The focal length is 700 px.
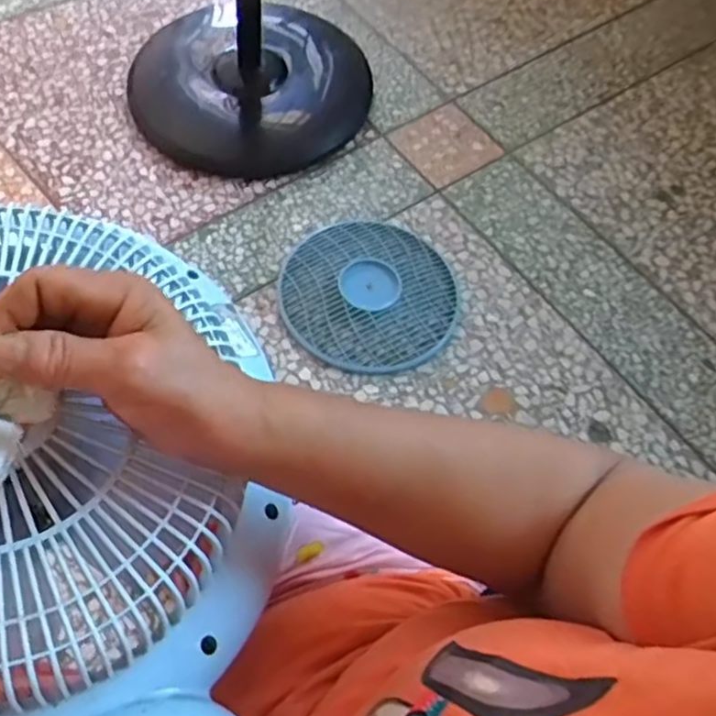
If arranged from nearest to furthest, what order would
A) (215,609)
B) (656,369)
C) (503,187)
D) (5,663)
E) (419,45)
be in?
(5,663) < (215,609) < (656,369) < (503,187) < (419,45)

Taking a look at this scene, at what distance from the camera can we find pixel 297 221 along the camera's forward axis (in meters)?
1.11

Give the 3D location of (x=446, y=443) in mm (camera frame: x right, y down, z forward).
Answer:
(44, 44, 376)

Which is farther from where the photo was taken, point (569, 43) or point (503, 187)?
point (569, 43)

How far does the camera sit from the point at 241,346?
0.47m

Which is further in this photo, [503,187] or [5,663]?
[503,187]

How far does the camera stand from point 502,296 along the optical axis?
3.507 ft

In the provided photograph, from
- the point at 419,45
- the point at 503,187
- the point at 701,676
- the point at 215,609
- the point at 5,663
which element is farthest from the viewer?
the point at 419,45

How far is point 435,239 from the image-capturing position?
3.635 feet

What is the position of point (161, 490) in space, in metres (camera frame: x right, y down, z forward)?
(-0.097, 0.065, 0.332)

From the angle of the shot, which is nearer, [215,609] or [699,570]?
[699,570]

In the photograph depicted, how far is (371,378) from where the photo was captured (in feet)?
3.25

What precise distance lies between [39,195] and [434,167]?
2.115ft

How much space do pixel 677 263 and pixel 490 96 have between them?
0.41m

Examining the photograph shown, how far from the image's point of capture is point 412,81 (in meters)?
1.25

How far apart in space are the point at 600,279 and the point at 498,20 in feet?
1.81

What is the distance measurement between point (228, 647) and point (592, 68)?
1.19 metres

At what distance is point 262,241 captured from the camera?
42.61 inches

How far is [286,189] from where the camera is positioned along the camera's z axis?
1.13m

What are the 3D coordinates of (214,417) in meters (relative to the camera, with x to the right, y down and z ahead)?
(-0.061, 0.025, 0.289)

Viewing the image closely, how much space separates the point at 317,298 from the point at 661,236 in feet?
1.74

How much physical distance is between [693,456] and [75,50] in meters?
1.20

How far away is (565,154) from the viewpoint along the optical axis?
119.7 cm
